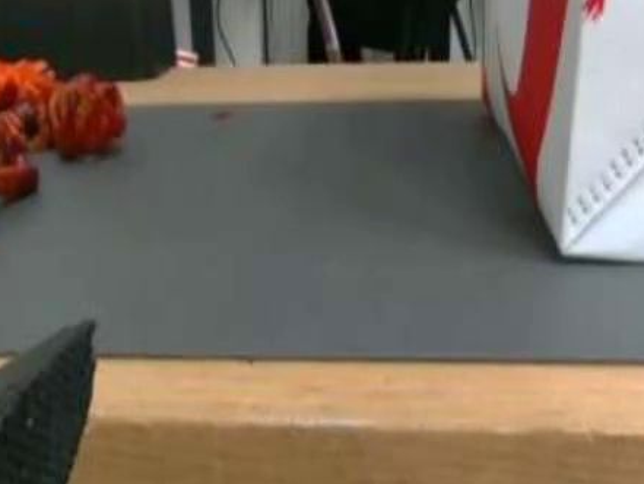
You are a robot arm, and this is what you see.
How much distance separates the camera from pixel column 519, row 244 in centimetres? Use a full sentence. In this image, the depth of pixel column 519, row 244 is roughly 28.6 cm.
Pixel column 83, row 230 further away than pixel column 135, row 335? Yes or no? yes
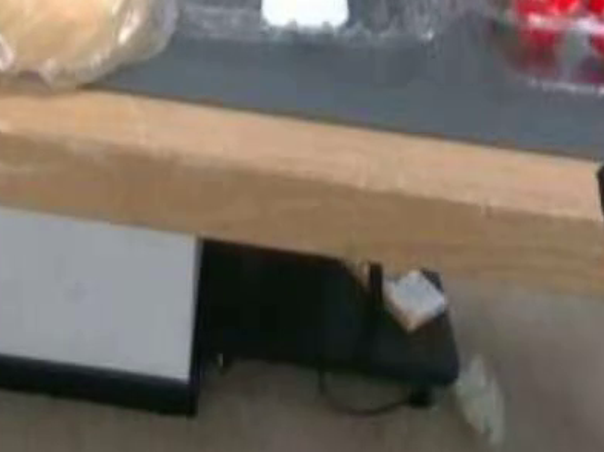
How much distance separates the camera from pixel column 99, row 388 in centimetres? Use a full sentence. In this image, the depth of pixel column 99, row 388 is roughly 112.6 cm.
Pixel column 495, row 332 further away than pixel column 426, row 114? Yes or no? yes
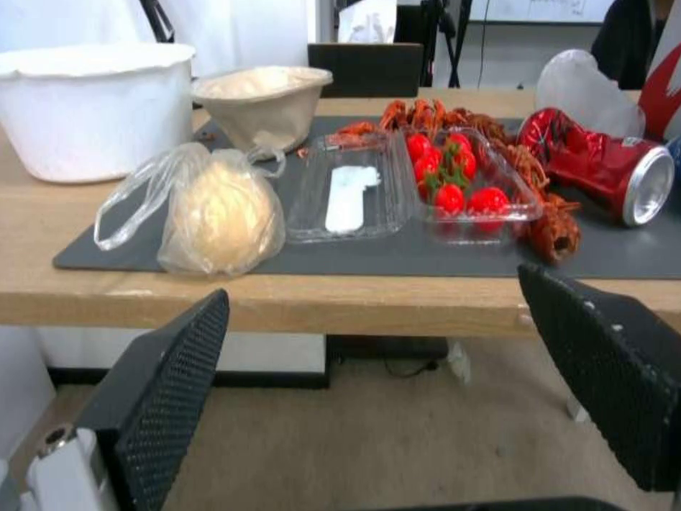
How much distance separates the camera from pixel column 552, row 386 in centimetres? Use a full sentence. In this image, the depth of pixel column 552, row 386 is roughly 117.4 cm.
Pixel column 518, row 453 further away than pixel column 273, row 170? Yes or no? yes
